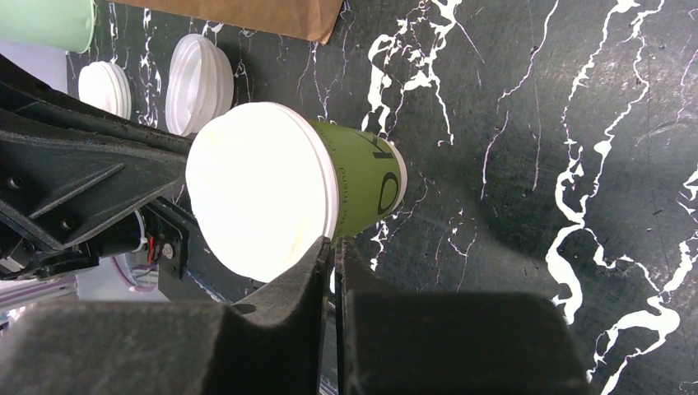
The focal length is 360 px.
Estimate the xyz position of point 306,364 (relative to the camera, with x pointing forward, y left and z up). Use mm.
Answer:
(85, 10, -39)

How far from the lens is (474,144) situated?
0.721 feet

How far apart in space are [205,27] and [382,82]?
215 mm

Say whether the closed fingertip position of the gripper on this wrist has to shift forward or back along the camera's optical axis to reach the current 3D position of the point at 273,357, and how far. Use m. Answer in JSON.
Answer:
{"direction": "back", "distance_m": 0.099}

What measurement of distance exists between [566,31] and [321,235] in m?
0.166

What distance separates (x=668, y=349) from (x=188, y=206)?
428 millimetres

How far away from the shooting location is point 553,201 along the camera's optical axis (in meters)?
0.199

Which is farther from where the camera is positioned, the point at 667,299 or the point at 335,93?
the point at 335,93

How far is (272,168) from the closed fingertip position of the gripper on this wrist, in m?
0.043

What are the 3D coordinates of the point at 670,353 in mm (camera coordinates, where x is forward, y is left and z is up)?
(179, -162, -77)

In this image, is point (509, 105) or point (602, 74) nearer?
point (602, 74)

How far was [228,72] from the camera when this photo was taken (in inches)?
13.00

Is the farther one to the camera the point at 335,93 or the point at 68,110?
the point at 335,93

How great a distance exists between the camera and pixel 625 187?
7.07 inches

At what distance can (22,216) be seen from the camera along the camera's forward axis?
0.551 ft

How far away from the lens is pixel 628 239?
0.182m

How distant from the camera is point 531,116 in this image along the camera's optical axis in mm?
200

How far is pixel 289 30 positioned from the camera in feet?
0.792

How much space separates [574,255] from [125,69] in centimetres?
52.7

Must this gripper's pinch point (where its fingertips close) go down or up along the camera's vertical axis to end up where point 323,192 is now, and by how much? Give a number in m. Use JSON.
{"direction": "up", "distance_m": 0.021}

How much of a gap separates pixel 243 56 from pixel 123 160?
0.185m

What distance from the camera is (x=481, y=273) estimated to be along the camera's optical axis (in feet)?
0.749

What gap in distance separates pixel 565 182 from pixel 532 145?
2.7 cm

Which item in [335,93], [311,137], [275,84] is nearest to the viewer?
[311,137]

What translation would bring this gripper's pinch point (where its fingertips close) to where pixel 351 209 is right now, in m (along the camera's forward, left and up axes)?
(0.027, -0.009, 0.014)

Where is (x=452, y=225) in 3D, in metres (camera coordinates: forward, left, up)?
(0.235, -0.068, -0.016)

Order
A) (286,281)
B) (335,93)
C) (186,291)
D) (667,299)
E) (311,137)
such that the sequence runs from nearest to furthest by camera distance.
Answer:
(286,281), (311,137), (667,299), (335,93), (186,291)
